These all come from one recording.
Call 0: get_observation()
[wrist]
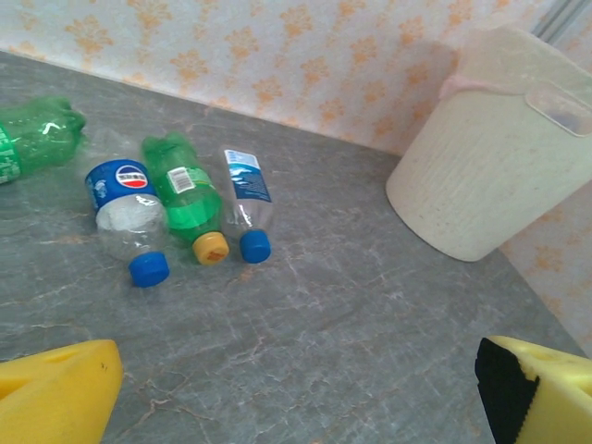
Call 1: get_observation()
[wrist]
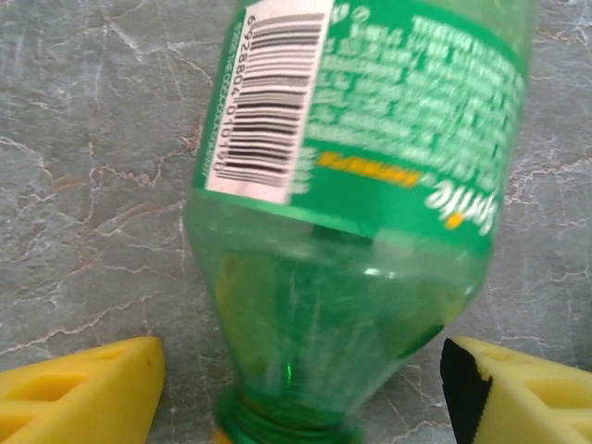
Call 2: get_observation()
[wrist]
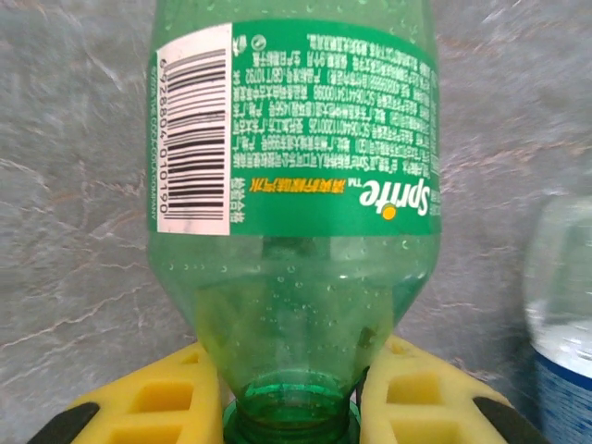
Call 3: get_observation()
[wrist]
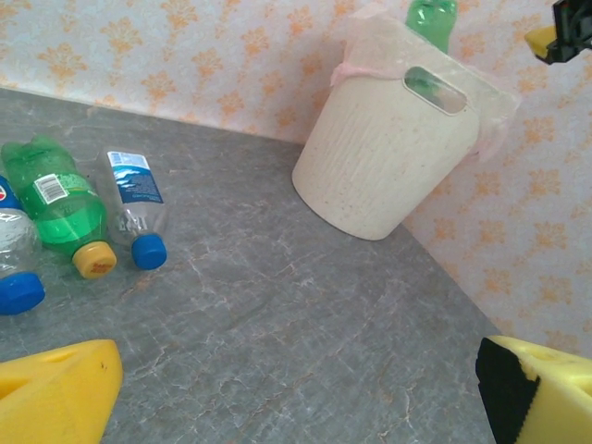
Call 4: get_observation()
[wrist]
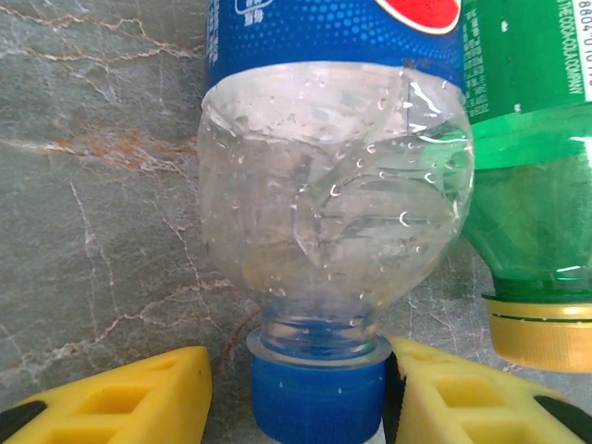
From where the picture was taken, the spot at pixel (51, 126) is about 8.7 centimeters away.
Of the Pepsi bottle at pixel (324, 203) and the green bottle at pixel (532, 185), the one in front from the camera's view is the Pepsi bottle.
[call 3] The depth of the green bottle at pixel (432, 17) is 48.1 centimeters.
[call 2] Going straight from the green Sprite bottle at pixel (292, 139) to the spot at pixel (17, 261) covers 10.6 centimeters.
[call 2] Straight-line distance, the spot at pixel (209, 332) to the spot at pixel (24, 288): 8.1 centimeters.
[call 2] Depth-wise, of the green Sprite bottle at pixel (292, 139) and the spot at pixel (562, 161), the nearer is the green Sprite bottle at pixel (292, 139).
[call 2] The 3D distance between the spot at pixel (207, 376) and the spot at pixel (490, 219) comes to 11.6 centimeters.
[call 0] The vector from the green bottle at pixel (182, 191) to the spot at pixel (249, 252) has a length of 8.7 centimeters.
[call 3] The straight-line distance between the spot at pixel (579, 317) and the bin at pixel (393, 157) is 41.7 centimeters.
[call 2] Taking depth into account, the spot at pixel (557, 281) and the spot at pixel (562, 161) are 6.9 centimeters apart.
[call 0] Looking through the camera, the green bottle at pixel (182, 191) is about 34.4 centimeters away.
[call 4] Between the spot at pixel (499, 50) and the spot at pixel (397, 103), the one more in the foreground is the spot at pixel (397, 103).
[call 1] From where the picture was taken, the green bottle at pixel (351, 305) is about 6.3 centimeters away.
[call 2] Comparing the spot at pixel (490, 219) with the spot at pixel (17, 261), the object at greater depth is the spot at pixel (490, 219).
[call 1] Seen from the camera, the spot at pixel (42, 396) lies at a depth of 7.3 centimeters.
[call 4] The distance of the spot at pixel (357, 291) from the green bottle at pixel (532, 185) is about 5.3 centimeters.
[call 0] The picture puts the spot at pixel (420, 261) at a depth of 54.9 centimeters.
